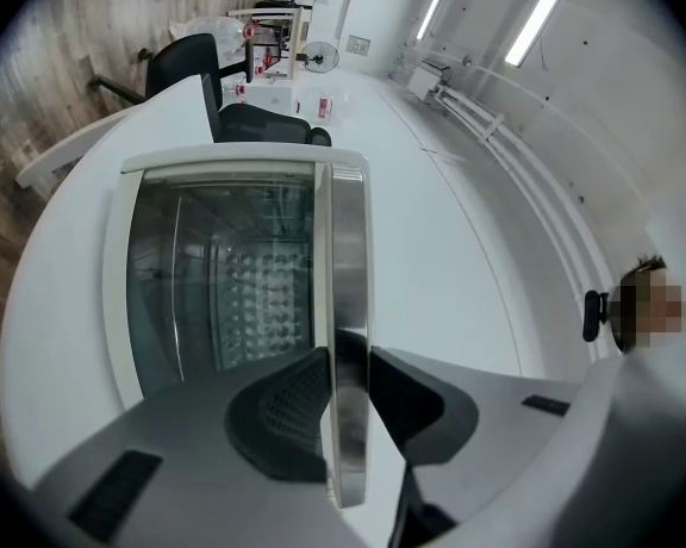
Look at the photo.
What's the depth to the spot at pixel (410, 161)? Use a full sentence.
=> The spot at pixel (410, 161) is at a depth of 1.27 metres.
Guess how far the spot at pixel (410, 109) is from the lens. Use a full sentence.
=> Looking through the camera, the spot at pixel (410, 109) is about 2.19 metres away.
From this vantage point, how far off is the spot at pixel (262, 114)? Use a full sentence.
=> The distance from the camera to the spot at pixel (262, 114) comes out to 0.76 metres.
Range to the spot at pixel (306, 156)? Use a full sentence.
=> The scene depth at the spot at pixel (306, 156) is 0.12 metres.
